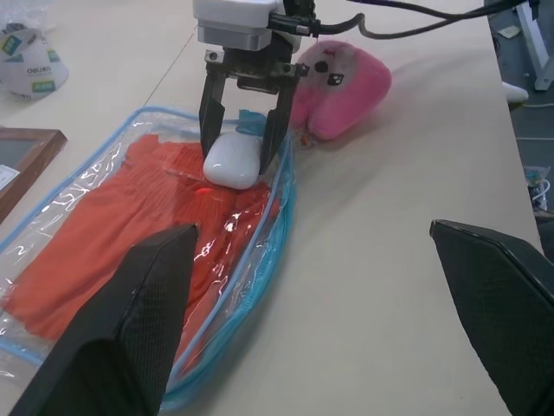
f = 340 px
the spot at pixel (190, 270) z-depth ... 9.4 centimetres
the spot at pixel (154, 188) depth from viewpoint ... 27.8 centimetres
depth to the spot at pixel (256, 169) ... 25.9 centimetres
camera proximity the spot at pixel (495, 348) vs the spot at pixel (351, 124) ... the spot at pixel (495, 348)
camera range to the spot at pixel (152, 327) ... 6.7 centimetres
Distance (the spot at pixel (536, 322), the spot at pixel (256, 169)) ... 21.3 centimetres
the spot at pixel (536, 322) depth ... 6.1 centimetres
